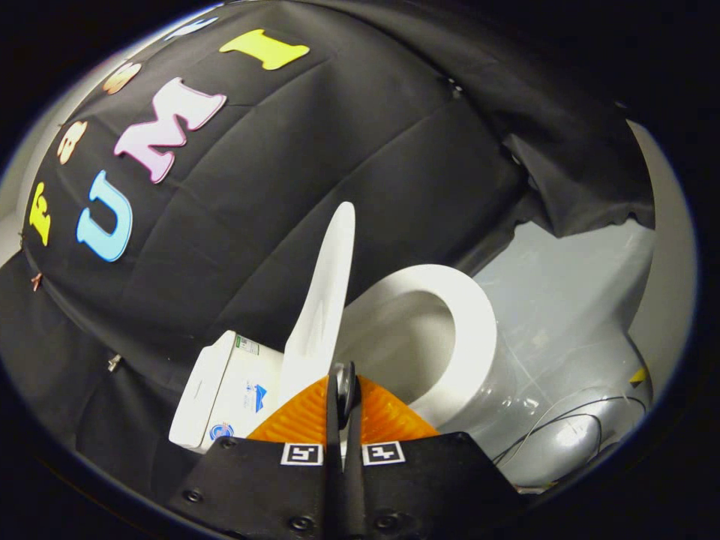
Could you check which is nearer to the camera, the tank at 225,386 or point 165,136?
tank at 225,386

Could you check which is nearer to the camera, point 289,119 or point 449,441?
point 449,441

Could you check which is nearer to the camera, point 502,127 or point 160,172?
point 160,172

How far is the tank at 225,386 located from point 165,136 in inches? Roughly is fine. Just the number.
32

